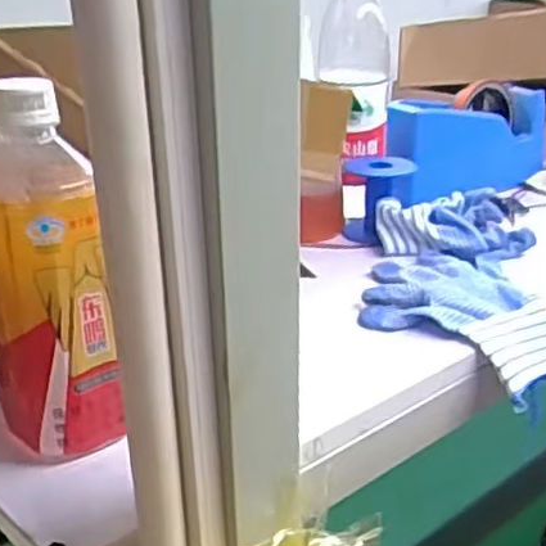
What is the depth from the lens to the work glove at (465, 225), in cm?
67.3
